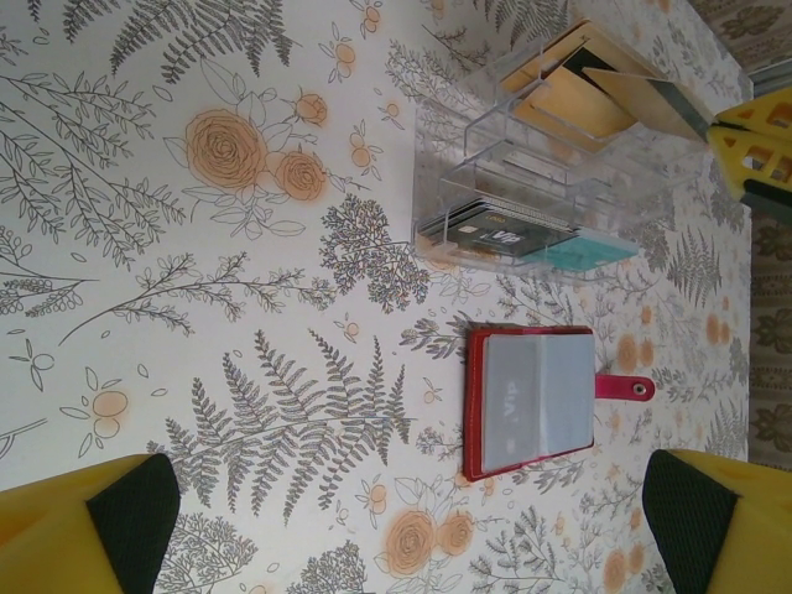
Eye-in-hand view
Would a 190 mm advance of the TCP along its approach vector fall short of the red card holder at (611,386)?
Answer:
Yes.
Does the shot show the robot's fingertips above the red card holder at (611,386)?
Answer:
No.
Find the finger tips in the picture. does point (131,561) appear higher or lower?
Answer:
Lower.
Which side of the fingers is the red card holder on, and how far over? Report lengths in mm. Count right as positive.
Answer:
184
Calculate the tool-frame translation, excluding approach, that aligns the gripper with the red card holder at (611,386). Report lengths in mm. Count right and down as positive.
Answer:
184, 184
